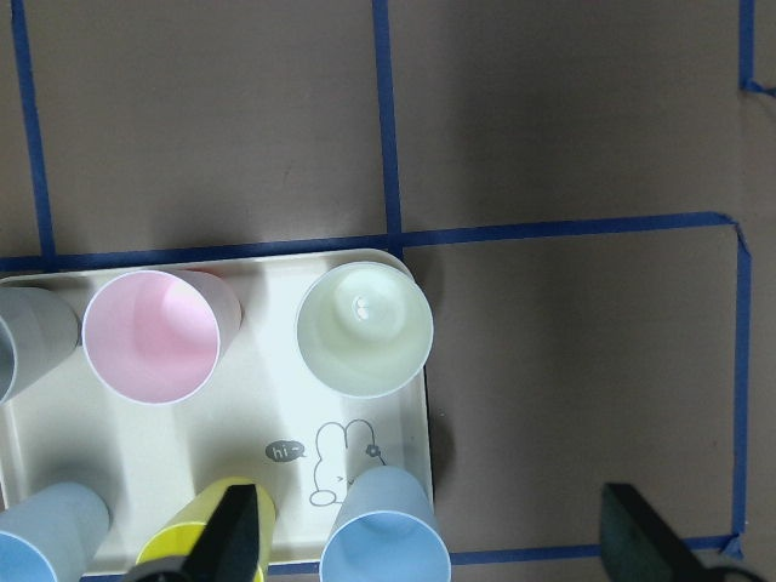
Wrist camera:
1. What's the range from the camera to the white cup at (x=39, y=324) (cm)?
The camera is 34.4 cm from the white cup at (x=39, y=324).
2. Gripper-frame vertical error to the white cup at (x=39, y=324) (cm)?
Around 1.7 cm up, I think.
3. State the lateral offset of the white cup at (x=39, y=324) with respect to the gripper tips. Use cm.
23.0 cm left, approximately.
